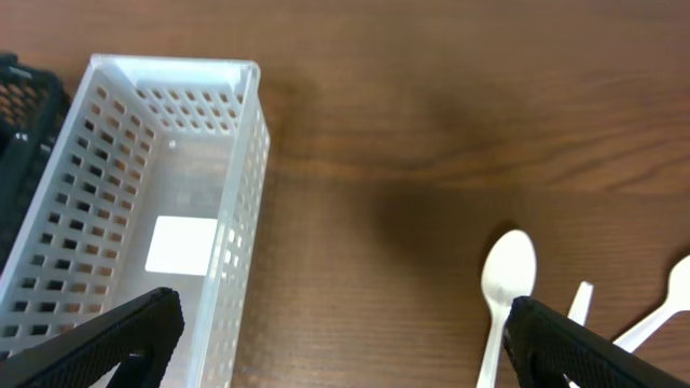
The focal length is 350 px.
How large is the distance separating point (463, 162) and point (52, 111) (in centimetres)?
31.5

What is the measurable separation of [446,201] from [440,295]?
7.8 cm

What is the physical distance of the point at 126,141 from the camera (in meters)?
0.276

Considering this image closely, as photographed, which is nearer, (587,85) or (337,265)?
(337,265)

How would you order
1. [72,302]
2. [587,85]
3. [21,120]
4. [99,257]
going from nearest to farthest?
[72,302]
[99,257]
[21,120]
[587,85]

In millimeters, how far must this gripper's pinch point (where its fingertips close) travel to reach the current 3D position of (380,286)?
185

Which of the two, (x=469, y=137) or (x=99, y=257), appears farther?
(x=469, y=137)

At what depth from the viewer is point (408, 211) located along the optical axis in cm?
29.2

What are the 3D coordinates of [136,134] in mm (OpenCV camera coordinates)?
(-170, -48, 288)

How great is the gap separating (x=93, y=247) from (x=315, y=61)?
0.249 m

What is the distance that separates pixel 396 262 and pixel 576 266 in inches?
5.54

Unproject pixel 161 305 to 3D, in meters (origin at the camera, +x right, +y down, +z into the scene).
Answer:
(-0.047, 0.029, 0.090)

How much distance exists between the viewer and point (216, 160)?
0.311m

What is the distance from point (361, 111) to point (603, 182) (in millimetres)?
216

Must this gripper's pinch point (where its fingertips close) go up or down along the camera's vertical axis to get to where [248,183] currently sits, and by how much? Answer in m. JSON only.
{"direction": "up", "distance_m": 0.041}

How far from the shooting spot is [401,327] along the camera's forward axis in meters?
0.263

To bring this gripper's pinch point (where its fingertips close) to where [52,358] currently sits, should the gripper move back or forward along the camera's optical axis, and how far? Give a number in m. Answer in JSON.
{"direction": "back", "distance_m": 0.036}

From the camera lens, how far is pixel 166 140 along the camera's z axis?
0.316 m

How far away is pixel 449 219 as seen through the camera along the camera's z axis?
0.947 ft

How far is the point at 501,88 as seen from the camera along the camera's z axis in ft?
1.075

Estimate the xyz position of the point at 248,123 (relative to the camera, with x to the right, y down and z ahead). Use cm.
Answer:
(-6.1, -4.5, 22.8)

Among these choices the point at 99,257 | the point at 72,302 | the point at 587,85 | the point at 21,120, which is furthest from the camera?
the point at 587,85

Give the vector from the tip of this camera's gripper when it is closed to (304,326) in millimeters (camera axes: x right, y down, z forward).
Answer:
(-28, 67, 171)

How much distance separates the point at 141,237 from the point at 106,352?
0.244 metres

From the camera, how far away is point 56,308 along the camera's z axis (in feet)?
0.724

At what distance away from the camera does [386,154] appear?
310 mm
